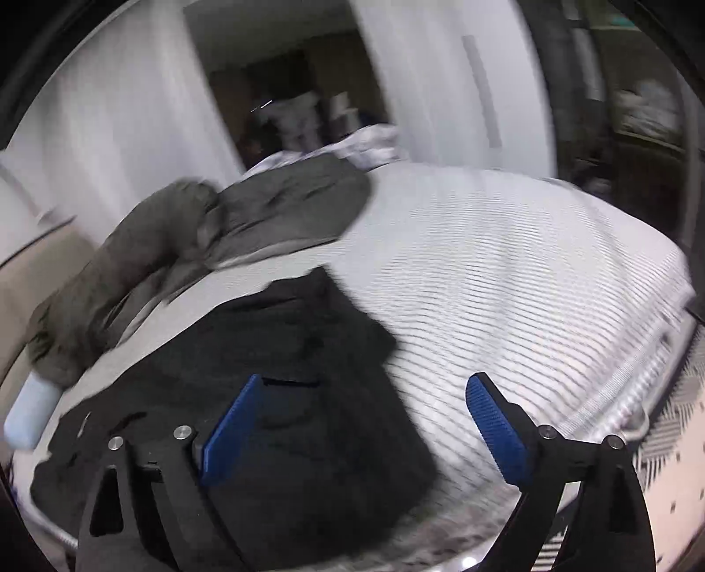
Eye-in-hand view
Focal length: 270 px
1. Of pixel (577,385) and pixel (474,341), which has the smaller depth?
pixel (577,385)
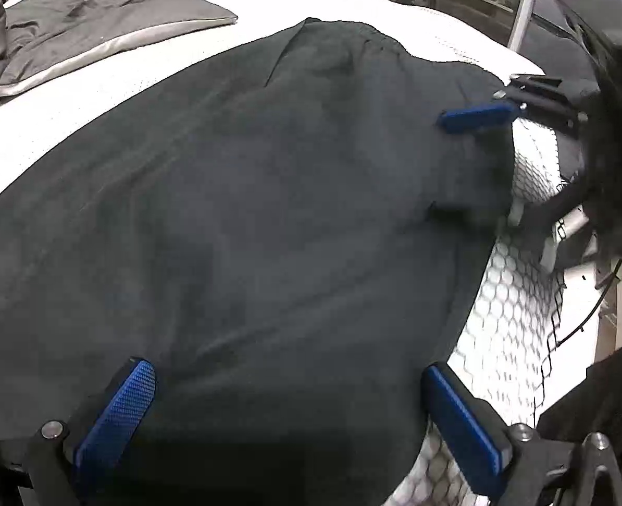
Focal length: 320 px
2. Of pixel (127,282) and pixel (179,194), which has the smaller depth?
pixel (127,282)
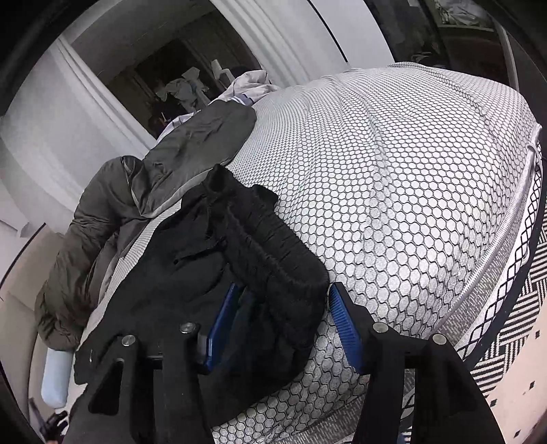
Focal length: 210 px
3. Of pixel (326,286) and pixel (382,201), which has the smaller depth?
pixel (326,286)
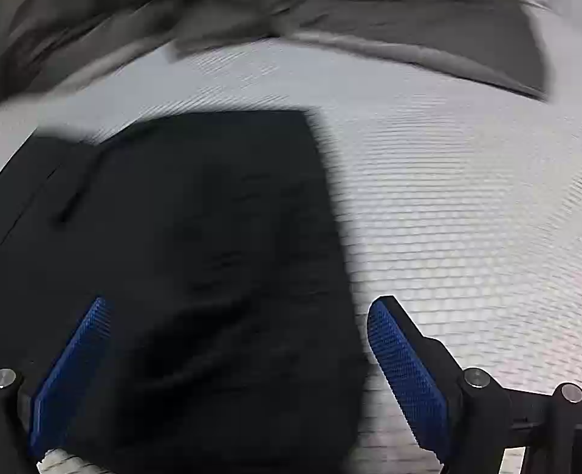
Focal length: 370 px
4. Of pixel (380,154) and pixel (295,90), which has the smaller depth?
pixel (380,154)
